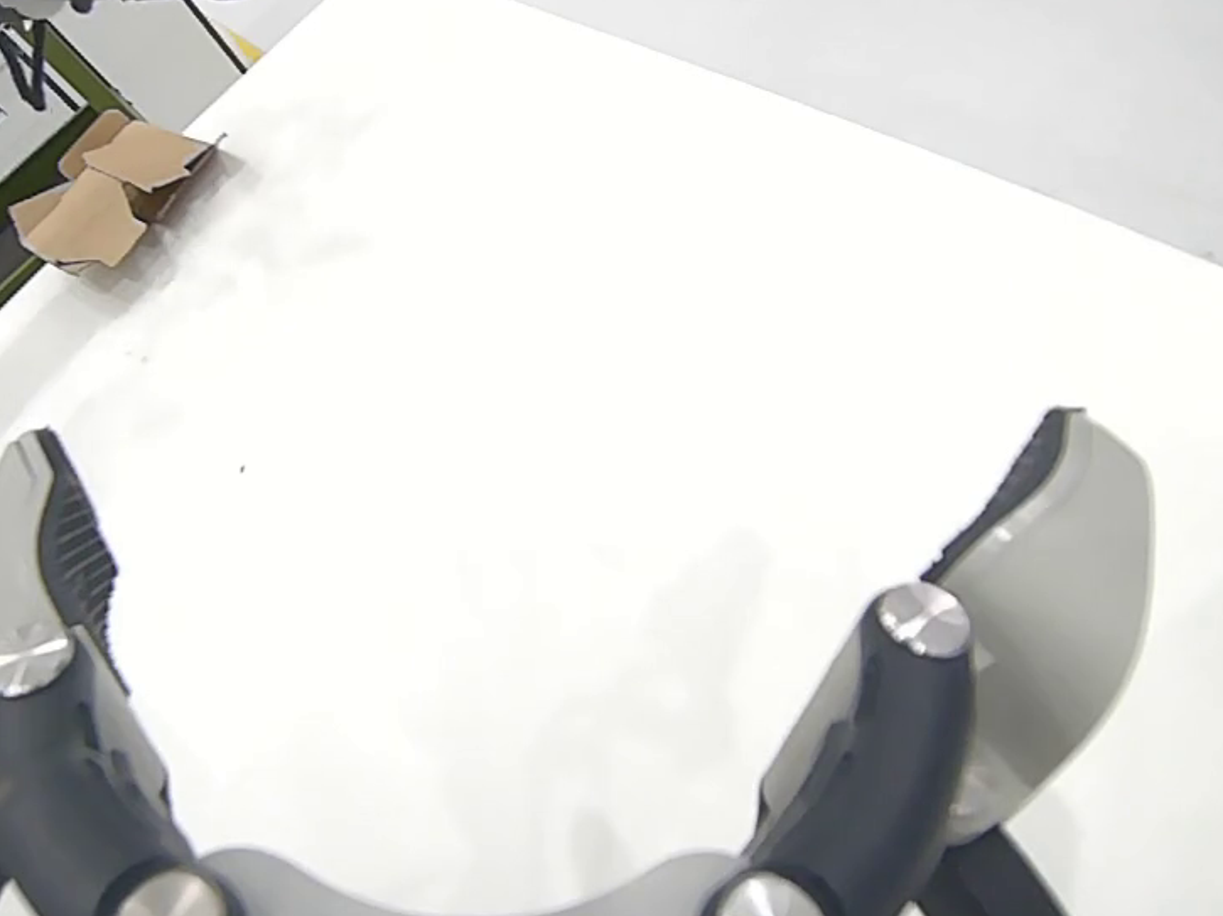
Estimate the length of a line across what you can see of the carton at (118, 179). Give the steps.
Real span ≈ 13.0 cm
Opposite edges: (43, 257), (166, 131)
Apparent span = √((166 − 43)² + (257 − 131)²) = 176 px
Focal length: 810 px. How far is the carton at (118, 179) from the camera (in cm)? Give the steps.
Depth = focal length × real span / apparent span = 810 × 13.0 / 176 = 59.8 cm
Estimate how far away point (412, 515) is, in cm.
36.1
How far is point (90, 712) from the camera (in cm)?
7.6
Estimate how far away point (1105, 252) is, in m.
0.28
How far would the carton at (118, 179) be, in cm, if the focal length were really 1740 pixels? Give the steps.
Depth = focal length × real span / apparent span = 1740 × 13.0 / 176 = 128.5 cm
